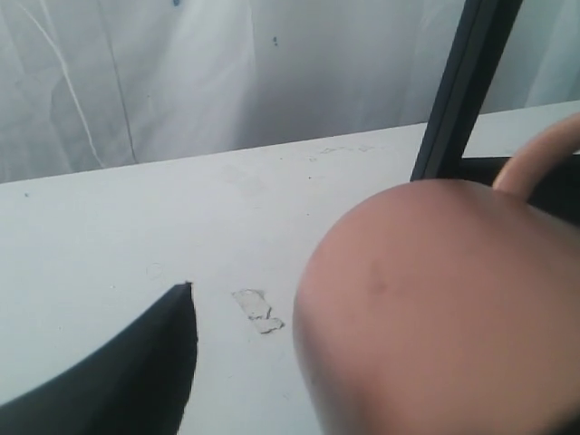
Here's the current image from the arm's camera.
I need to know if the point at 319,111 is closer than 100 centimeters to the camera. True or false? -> true
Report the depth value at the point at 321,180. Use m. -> 0.514 meters
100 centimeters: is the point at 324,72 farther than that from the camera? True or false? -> false
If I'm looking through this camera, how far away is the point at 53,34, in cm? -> 49.3 centimeters
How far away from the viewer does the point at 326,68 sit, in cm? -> 60.9 centimeters
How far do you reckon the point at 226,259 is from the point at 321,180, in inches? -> 6.2 inches
